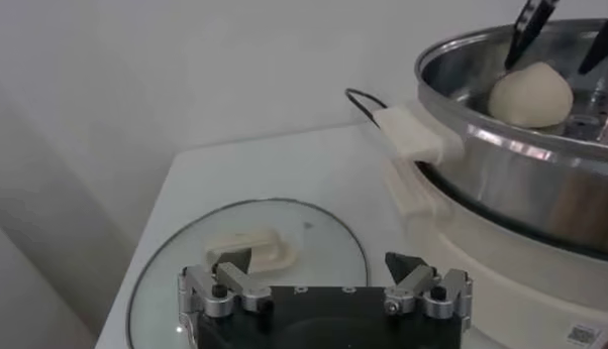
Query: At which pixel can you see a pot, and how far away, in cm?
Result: <522, 183>, 20.7 cm
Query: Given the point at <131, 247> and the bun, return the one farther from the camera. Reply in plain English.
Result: The point at <131, 247> is deeper.
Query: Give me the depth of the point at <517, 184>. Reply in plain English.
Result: 21.0 cm from the camera.
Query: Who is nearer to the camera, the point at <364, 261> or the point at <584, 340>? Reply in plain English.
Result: The point at <584, 340> is closest.
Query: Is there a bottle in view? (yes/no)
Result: No
